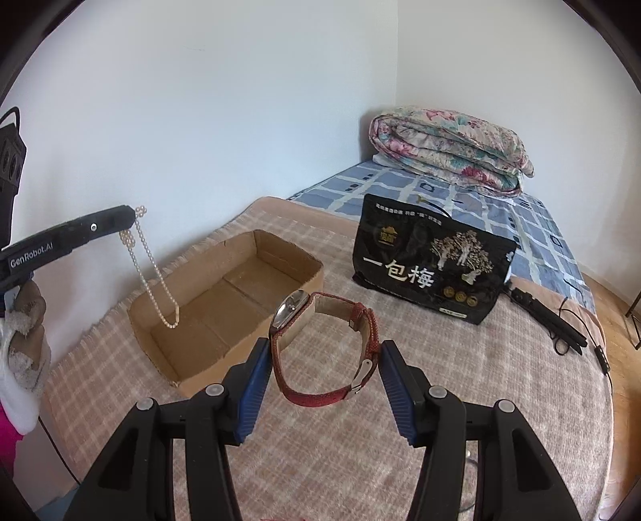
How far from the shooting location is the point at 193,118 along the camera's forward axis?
1.177 ft

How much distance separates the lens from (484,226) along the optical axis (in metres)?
0.636

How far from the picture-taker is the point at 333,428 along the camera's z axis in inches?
9.16

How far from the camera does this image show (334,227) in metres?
0.538

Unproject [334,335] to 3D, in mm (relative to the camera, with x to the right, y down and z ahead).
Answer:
(16, 76, 329)

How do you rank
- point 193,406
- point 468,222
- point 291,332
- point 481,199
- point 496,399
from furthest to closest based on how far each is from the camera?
point 481,199 → point 468,222 → point 496,399 → point 291,332 → point 193,406

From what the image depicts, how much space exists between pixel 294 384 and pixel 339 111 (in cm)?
90.2

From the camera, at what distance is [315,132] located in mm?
711

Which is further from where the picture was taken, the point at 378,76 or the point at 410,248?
the point at 378,76

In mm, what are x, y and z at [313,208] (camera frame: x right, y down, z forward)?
(-24, -177, 604)

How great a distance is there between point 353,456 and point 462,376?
174 mm

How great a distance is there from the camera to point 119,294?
0.362 metres

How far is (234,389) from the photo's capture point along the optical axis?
75 millimetres

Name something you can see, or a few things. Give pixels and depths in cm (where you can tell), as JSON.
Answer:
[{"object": "open cardboard box", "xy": [257, 245], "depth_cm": 43.2}, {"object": "red-strapped watch", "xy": [321, 341], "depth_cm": 32.2}, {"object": "necklace", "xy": [154, 277]}, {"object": "black snack bag", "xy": [433, 265], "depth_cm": 33.2}]

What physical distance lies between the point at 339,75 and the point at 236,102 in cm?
48.6

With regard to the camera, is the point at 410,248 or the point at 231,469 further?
the point at 410,248

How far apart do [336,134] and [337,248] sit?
58.7 centimetres

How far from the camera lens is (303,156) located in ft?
2.335
